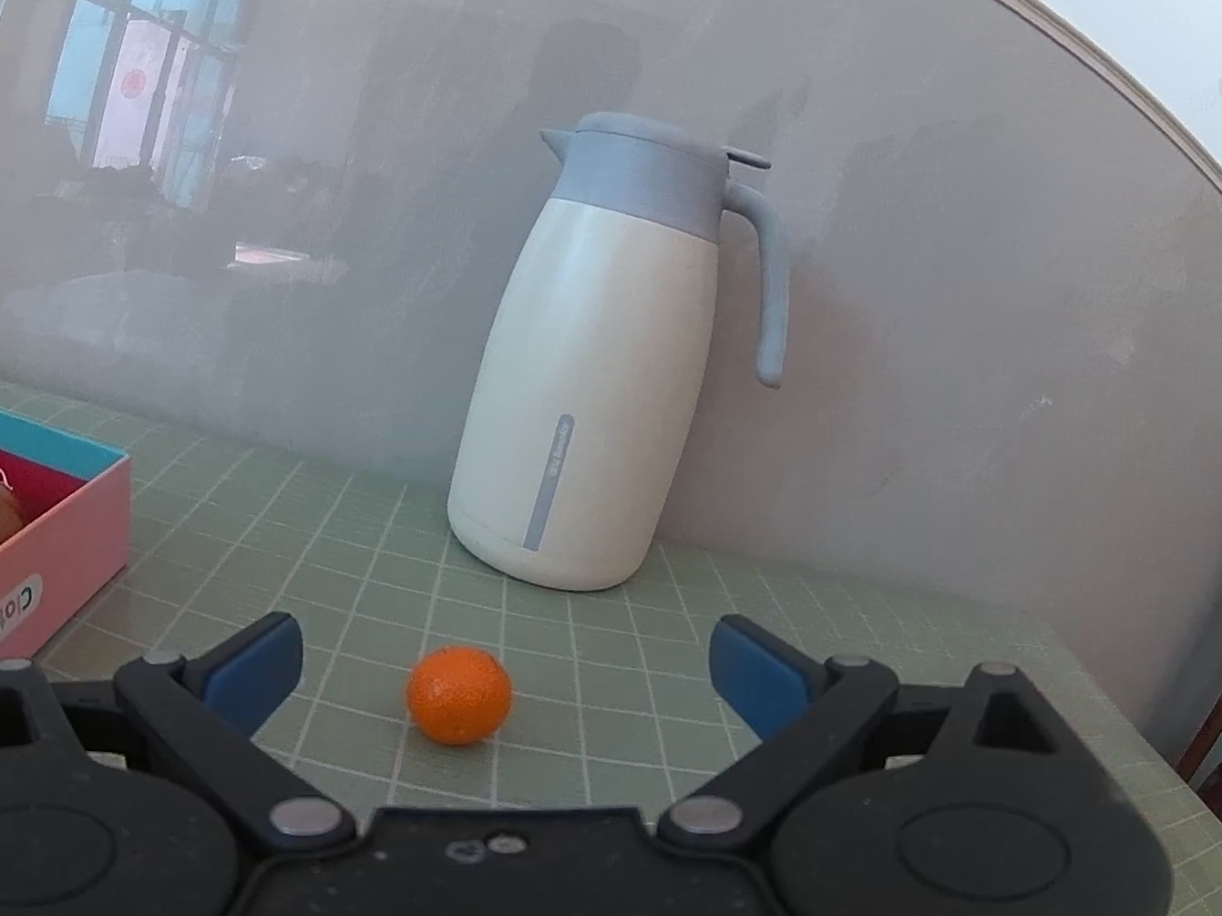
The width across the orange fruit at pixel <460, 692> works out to 3.8 centimetres.
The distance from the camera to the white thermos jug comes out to 34.2 centimetres.
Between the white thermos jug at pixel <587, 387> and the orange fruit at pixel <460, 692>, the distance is 17.3 centimetres.
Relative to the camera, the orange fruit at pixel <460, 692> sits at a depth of 23.0 centimetres.
